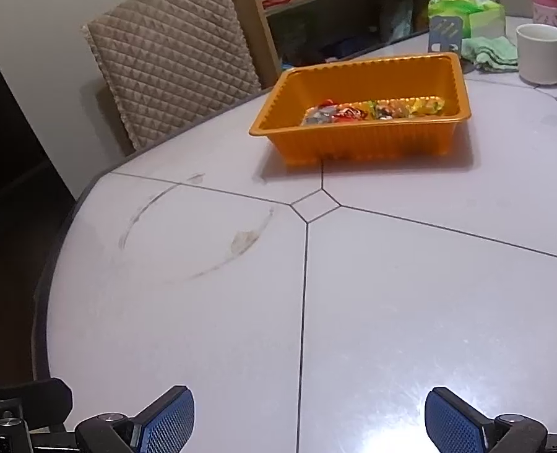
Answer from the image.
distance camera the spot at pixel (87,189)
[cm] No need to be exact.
78 cm

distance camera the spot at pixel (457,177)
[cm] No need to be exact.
52 cm

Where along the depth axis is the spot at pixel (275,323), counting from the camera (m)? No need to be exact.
0.43 m

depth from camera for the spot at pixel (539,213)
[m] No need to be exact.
0.44 m

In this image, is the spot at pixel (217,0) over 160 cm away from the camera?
no

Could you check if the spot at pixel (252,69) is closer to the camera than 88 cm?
no

